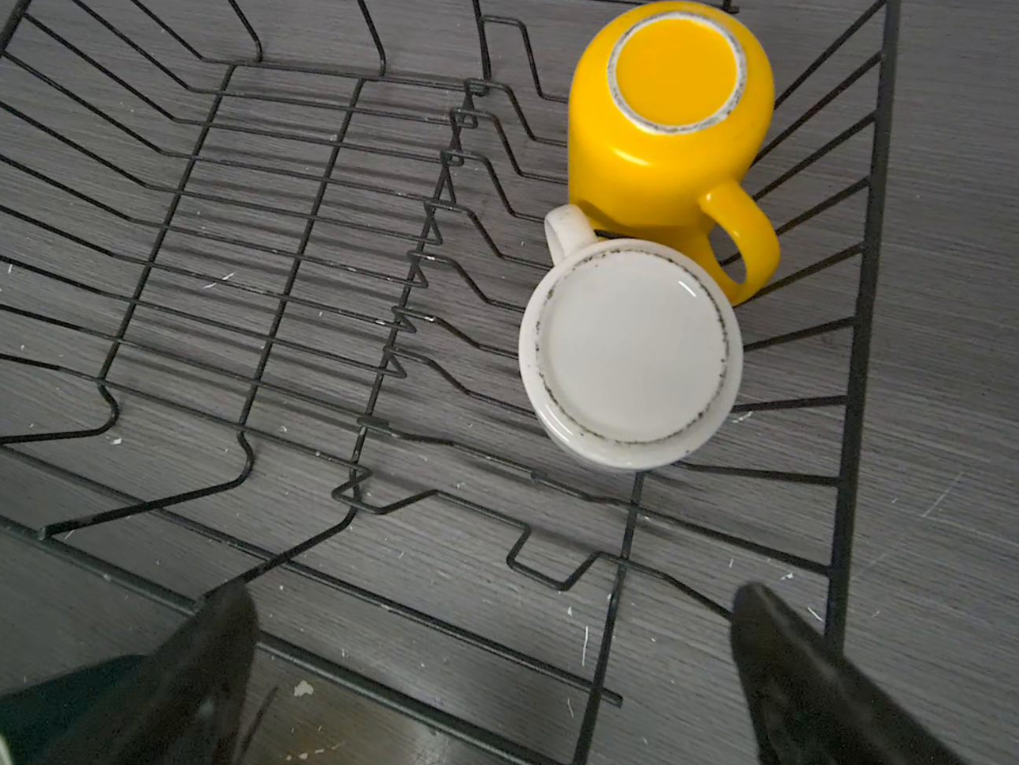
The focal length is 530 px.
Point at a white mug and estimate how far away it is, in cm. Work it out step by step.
Pixel: (627, 328)
Edge pixels: (603, 466), (655, 243)
Size in pixels = √((655 - 603)² + (466 - 243)²) = 229 px
True size ≈ 8.1 cm
Depth = focal length · true size / size in pixels = 530 · 8.1 / 229 = 18.7 cm
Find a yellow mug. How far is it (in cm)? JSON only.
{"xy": [669, 104], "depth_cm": 20.2}
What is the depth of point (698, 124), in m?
0.197
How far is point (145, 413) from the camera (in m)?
0.352
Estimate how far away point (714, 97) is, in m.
0.199
